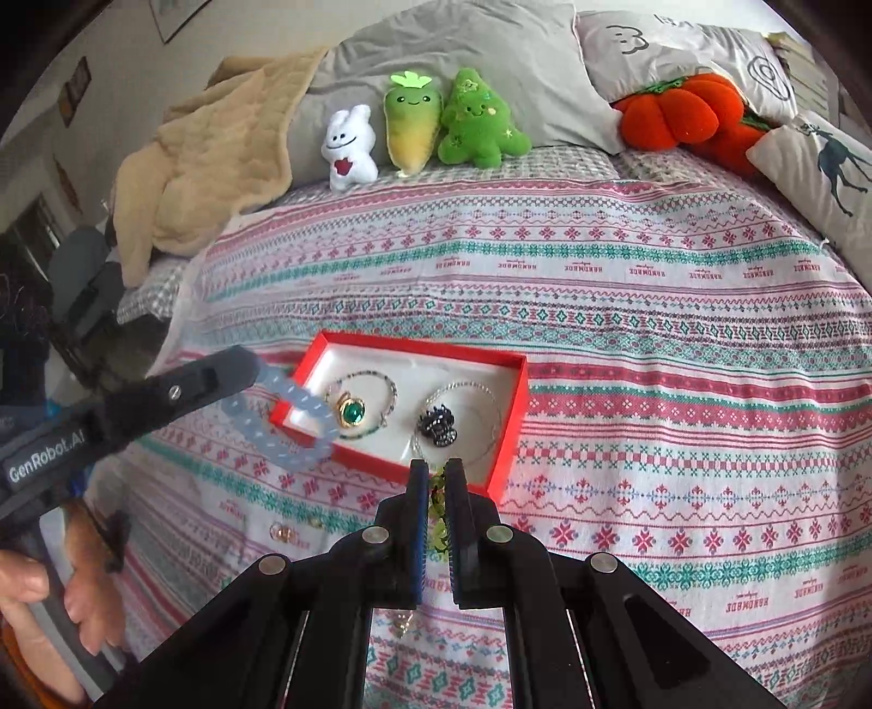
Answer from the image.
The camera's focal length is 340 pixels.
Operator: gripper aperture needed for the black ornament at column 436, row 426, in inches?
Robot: 1.0 in.
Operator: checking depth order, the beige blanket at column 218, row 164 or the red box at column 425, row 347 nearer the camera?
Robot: The red box.
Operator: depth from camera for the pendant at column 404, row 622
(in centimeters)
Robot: 18.2 cm.
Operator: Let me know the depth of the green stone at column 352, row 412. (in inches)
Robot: 9.2 in.
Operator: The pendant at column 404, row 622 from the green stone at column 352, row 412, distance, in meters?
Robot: 0.152 m.
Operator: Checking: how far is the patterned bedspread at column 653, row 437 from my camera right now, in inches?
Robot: 7.9 in.
